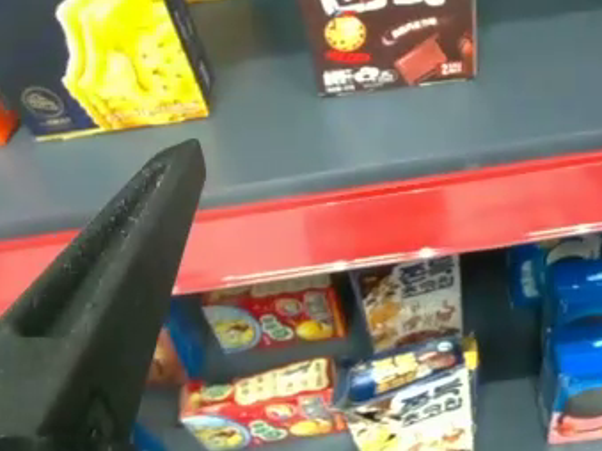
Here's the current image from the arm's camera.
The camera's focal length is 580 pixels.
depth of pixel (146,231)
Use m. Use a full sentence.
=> In camera coordinates, pixel (146,231) has a depth of 0.099 m.
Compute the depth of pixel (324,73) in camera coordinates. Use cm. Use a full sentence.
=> Looking through the camera, pixel (324,73) is about 32.2 cm away.
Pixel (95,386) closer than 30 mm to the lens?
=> No.
